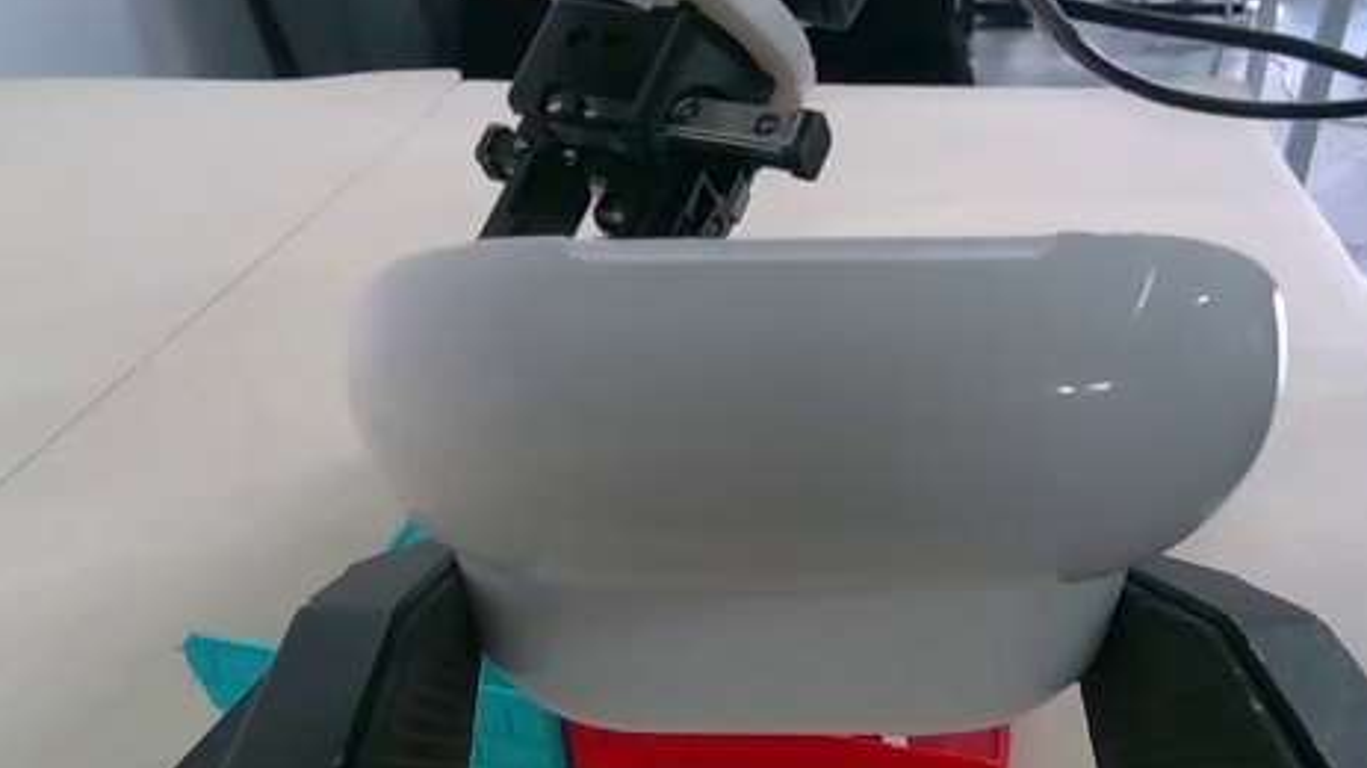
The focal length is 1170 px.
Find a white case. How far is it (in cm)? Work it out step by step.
Location: (822, 482)
Edge pixels: (392, 490), (1239, 481)
Size in the image = √((1239 − 392)² + (490 − 481)²) = 847 px
Physical size ≈ 5.6 cm
Distance = focal length × physical size ÷ size in the image = 1170 × 5.6 ÷ 847 = 7.7 cm
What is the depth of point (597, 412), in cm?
7.2
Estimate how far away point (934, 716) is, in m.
0.090
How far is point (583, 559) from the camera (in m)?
0.079
